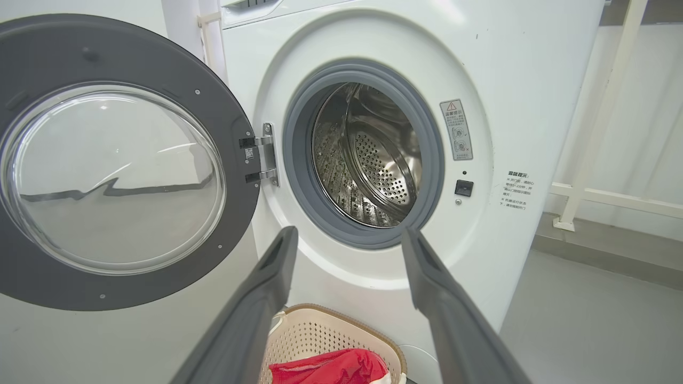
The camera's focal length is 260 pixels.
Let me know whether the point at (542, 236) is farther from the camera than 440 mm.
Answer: yes
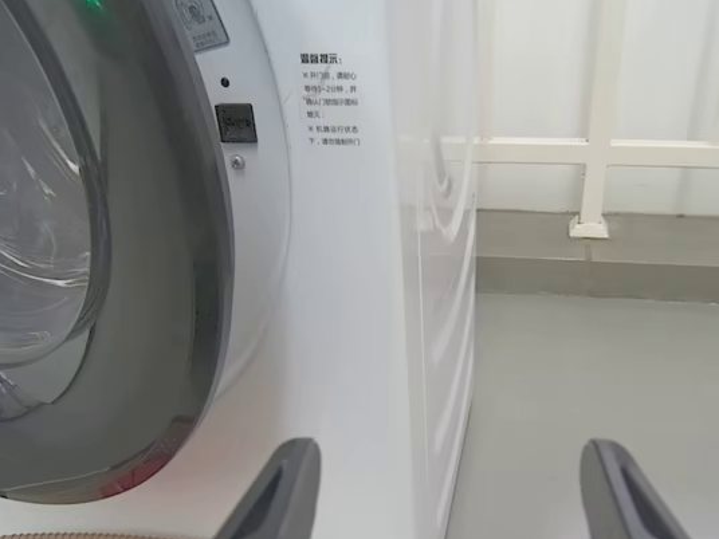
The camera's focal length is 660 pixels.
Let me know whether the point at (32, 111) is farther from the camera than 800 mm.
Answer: no
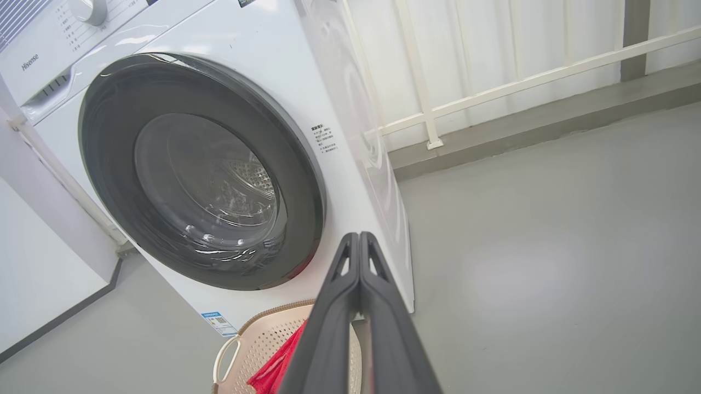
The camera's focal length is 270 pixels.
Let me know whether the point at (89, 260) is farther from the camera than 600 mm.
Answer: yes
